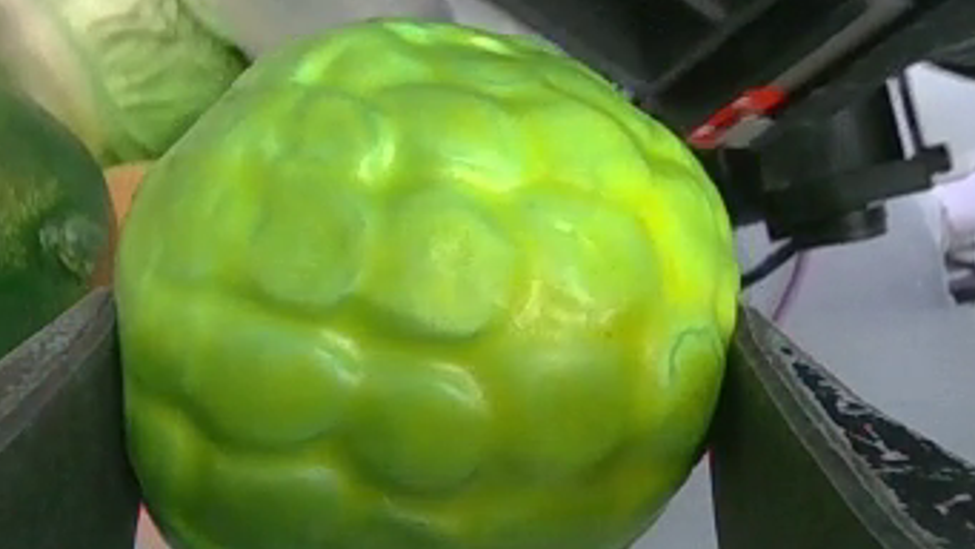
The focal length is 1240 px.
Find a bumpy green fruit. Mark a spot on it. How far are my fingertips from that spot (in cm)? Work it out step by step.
Where the fingertips would meet: at (443, 324), depth ≈ 14.9 cm
Bumpy green fruit: at (433, 273), depth ≈ 11.2 cm
Forward = object depth - fingertip depth = 11.2 - 14.9 = -3.7 cm
Right of the fingertips ≈ 0.1 cm
Down from the fingertips ≈ -0.9 cm
Total distance = √(forward² + right² + down²) = √((-3.7)² + 0.1² + (-0.9)²) = 3.8 cm
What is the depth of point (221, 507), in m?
0.116
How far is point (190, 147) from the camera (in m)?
0.127
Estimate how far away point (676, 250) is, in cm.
12.4
